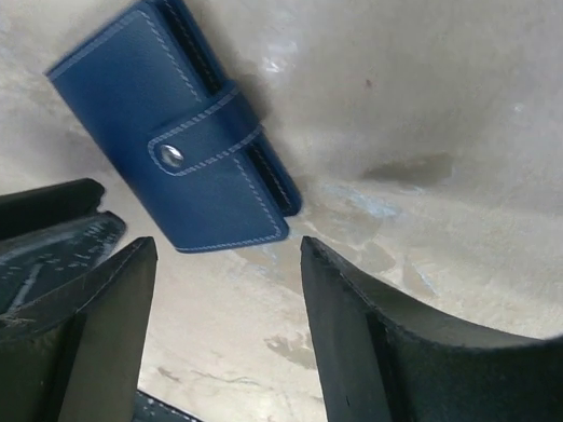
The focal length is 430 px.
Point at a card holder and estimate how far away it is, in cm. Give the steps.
Location: (145, 84)
Endpoints: (106, 26), (268, 242)
Apparent span = √((268 − 106)² + (242 − 26)²) = 270 px
Actual span ≈ 10.1 cm
Depth = focal length × actual span / apparent span = 430 × 10.1 / 270 = 16.1 cm
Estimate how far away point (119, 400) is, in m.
0.10
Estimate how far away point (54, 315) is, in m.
0.08
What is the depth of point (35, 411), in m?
0.06
